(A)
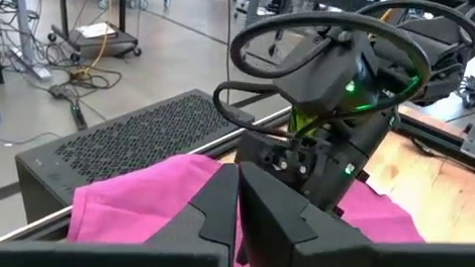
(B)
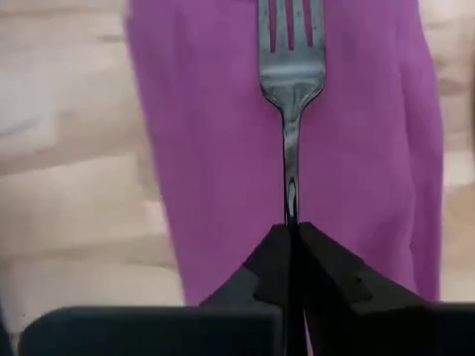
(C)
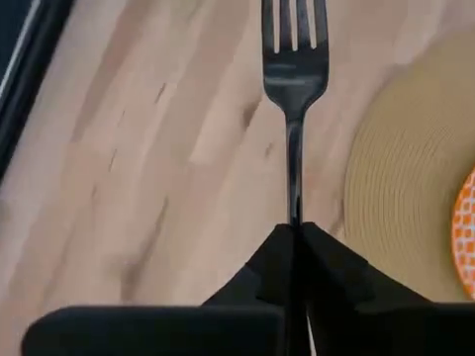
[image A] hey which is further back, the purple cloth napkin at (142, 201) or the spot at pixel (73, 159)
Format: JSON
{"value": "spot at pixel (73, 159)"}
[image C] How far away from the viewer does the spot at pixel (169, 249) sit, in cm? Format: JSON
{"value_cm": 36}
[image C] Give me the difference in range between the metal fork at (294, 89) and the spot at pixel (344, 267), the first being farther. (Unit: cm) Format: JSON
{"value_cm": 4}
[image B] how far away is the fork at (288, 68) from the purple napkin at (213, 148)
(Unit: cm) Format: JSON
{"value_cm": 8}
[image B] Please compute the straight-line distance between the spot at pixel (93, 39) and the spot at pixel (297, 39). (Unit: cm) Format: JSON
{"value_cm": 12}
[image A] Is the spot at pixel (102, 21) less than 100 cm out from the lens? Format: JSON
{"value": false}
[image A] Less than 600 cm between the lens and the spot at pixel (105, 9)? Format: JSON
{"value": true}
